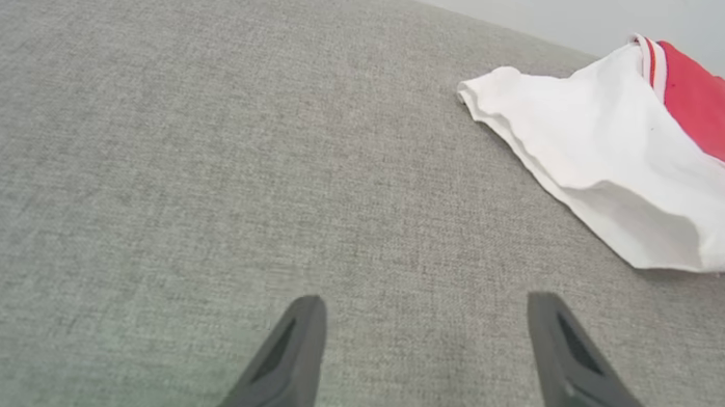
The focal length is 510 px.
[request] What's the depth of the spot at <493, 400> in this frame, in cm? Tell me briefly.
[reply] The spot at <493, 400> is at a depth of 12.7 centimetres.
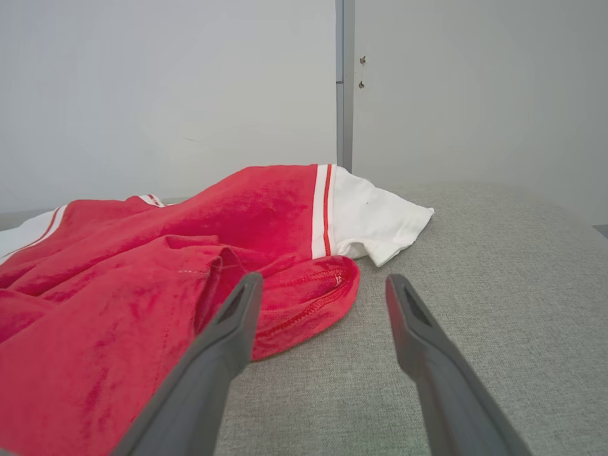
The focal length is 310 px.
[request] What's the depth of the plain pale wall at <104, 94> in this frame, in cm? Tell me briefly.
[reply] The plain pale wall at <104, 94> is at a depth of 52.0 centimetres.
